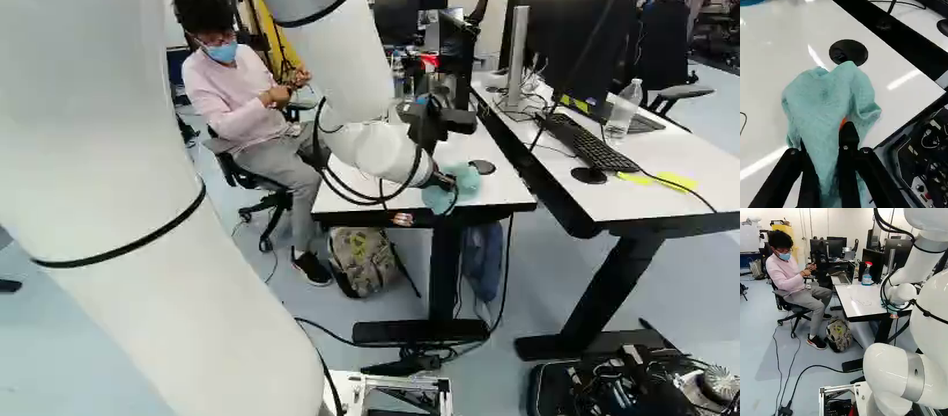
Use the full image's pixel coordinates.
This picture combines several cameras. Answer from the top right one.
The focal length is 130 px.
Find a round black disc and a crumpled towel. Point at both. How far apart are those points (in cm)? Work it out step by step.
Round black disc: pixel (847, 51), depth ≈ 29.8 cm
Crumpled towel: pixel (824, 99), depth ≈ 15.1 cm
Gap in the image plane ≈ 11.7 cm
Depth gap = 29.8 - 15.1 = 14.7 cm
Distance = √(gap in the image plane² + depth gap²) = √(11.7² + 14.7²) = 18.8 cm
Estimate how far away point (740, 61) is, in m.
0.282
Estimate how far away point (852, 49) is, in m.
0.301
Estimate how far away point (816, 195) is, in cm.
9.2
